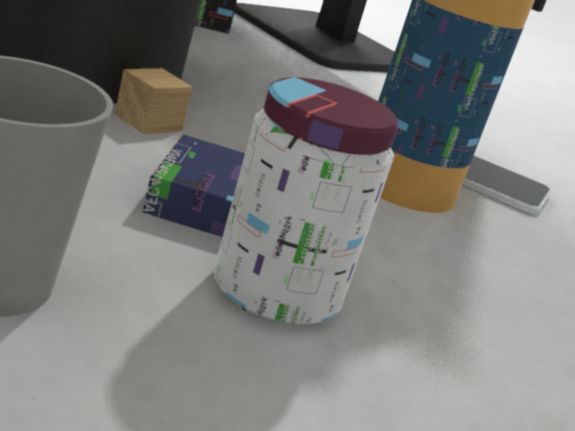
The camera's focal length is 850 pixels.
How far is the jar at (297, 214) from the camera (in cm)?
47.5
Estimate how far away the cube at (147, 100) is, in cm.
66.8
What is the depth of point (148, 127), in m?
0.667
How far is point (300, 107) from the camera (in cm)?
43.0
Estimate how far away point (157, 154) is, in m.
0.640
